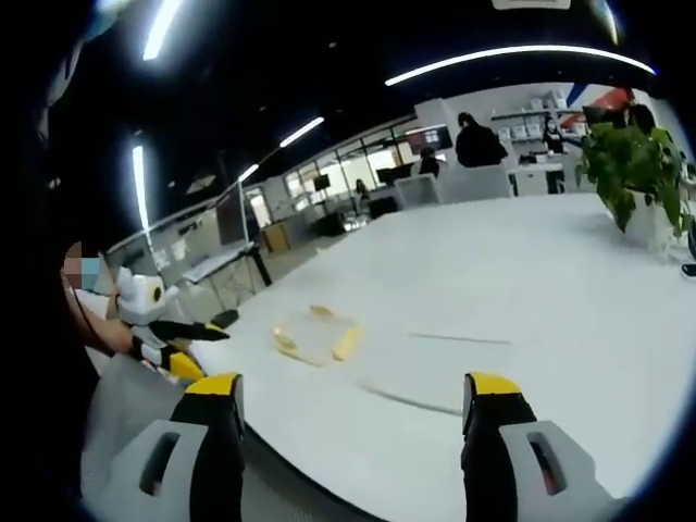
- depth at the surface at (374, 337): 34.4 centimeters.
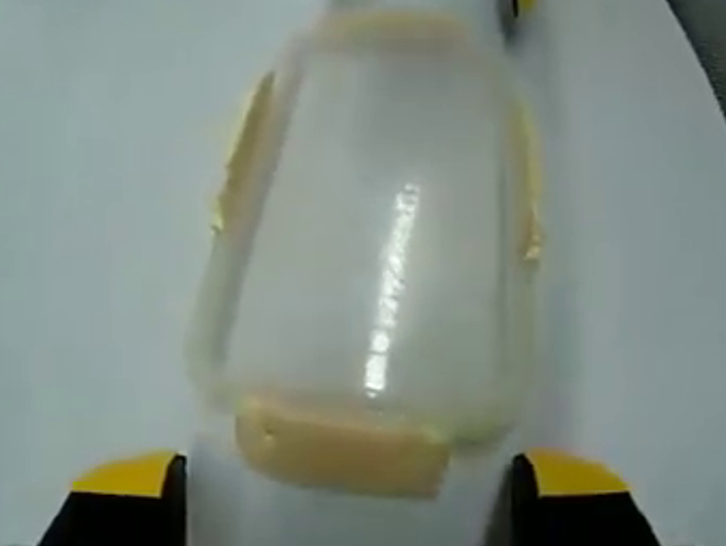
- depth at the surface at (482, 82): 19.0 centimeters.
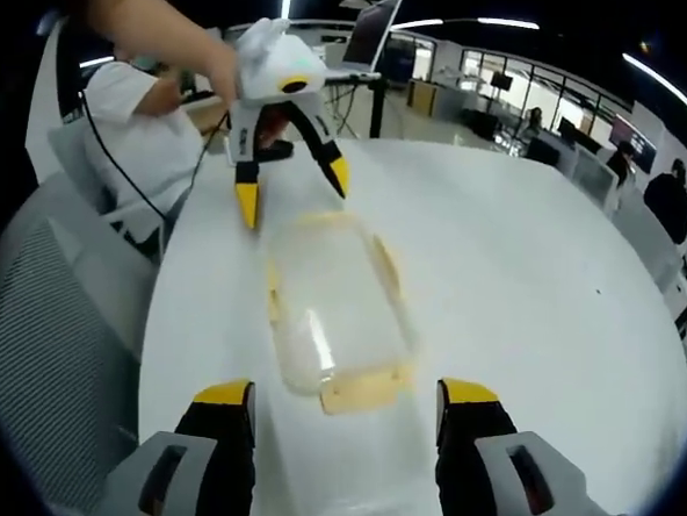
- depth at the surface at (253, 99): 18.1 centimeters.
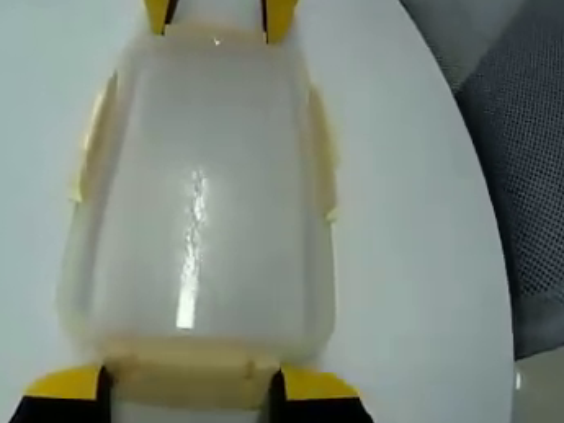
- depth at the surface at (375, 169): 18.3 centimeters.
